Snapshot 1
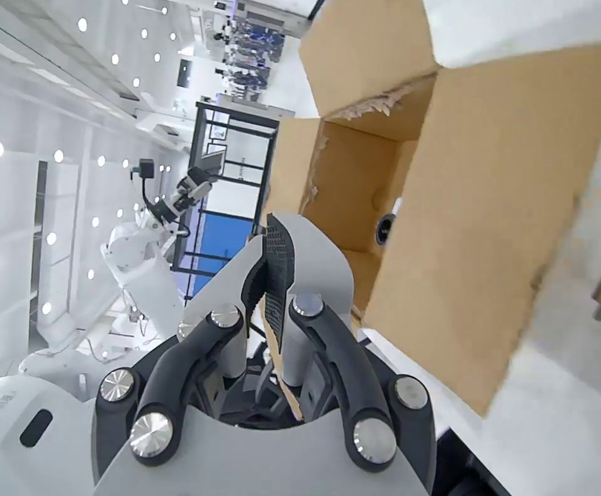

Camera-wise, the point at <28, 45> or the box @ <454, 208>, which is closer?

box @ <454, 208>

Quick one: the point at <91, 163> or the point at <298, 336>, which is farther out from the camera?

point at <91, 163>

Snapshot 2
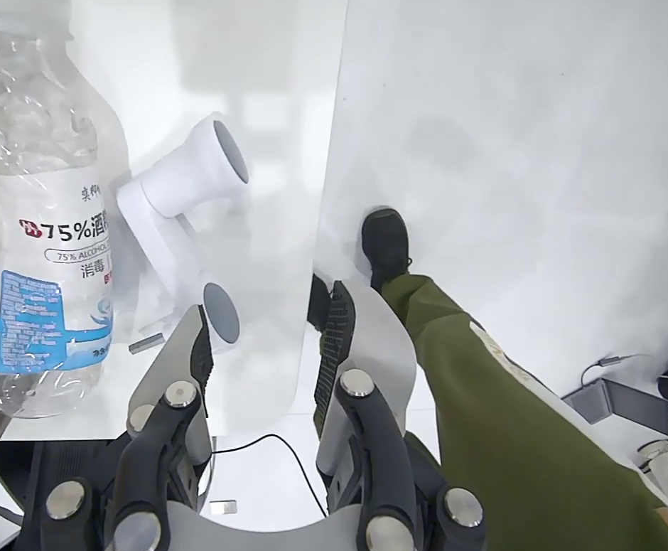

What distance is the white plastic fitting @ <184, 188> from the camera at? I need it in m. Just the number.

0.14

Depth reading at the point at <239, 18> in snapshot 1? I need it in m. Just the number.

3.90

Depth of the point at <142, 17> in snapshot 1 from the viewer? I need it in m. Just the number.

4.87

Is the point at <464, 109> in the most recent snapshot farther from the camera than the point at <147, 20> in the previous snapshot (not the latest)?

no

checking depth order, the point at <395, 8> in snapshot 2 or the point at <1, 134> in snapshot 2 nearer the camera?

point at <1, 134> in snapshot 2

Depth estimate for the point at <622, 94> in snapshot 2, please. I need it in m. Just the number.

0.86

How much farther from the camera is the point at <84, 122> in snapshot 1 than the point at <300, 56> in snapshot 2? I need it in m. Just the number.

4.54

